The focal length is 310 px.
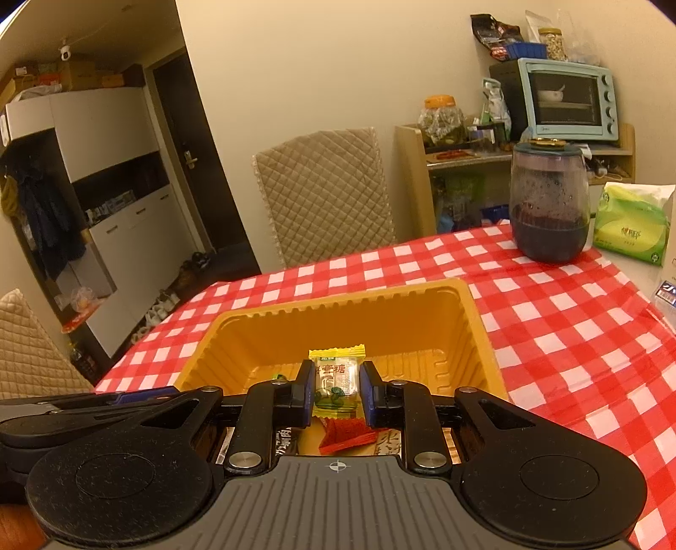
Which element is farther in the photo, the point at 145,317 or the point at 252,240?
the point at 145,317

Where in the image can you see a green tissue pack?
[632,224]

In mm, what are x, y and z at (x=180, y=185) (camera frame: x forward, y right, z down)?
(2689, -1534, -1042)

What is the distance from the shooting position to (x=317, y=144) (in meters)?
0.98

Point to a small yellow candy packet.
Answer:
[337, 379]

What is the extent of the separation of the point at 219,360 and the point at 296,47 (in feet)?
4.02

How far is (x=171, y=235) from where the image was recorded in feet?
8.55

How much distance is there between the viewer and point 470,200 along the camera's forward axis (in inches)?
47.44

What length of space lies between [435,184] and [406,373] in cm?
108.1

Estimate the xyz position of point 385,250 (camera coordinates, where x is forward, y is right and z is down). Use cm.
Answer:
(52.6, 8.1, -7.1)

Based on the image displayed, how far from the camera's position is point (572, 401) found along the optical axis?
0.667 feet

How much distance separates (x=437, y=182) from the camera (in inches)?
46.58

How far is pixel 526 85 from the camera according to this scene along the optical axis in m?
0.73

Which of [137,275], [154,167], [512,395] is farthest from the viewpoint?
[154,167]

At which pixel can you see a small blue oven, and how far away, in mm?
(568, 100), 738 mm

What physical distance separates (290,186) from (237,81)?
1.835ft

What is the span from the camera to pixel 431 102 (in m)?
0.94

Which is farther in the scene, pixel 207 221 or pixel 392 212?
pixel 207 221

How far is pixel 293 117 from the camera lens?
1.11m

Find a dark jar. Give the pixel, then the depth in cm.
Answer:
(549,203), 33.0 cm

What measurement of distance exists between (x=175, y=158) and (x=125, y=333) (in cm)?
177.5
